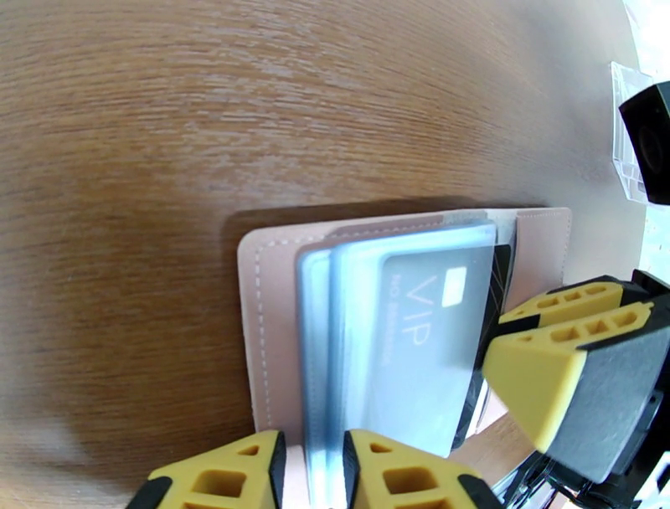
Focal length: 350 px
Looking through the camera, the point at x=136, y=263 is about 6.4 cm away.
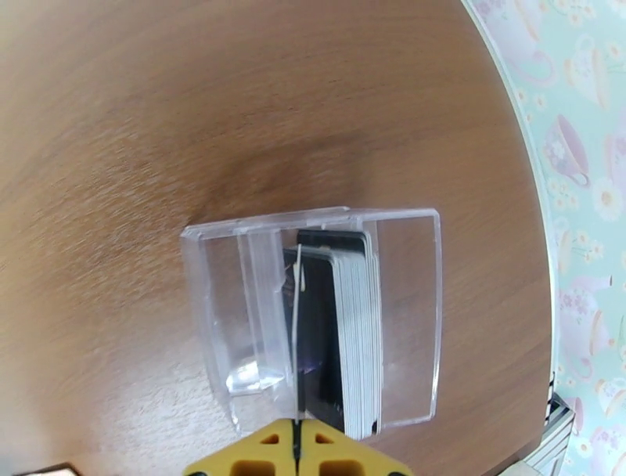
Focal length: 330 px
Looking through the camera, the point at x=323, y=63 is about 17.4 cm away.
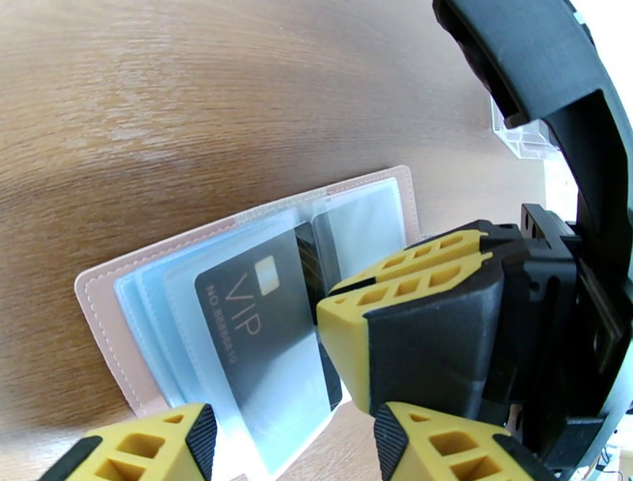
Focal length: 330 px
Looking through the camera, the point at x=283, y=167 is about 12.5 cm away.
